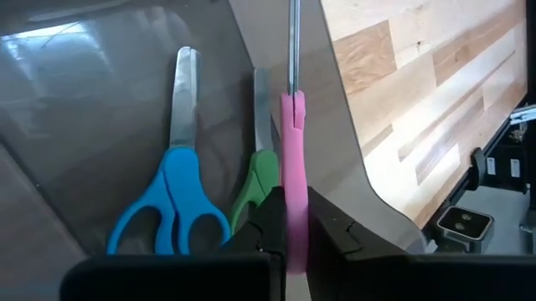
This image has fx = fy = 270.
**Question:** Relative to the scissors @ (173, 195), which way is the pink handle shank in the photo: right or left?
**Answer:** right

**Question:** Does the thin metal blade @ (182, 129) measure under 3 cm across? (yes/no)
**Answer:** yes

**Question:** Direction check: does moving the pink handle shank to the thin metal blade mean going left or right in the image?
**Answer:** left

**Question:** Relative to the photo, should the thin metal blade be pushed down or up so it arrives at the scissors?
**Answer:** down

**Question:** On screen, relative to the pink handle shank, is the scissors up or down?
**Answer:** down

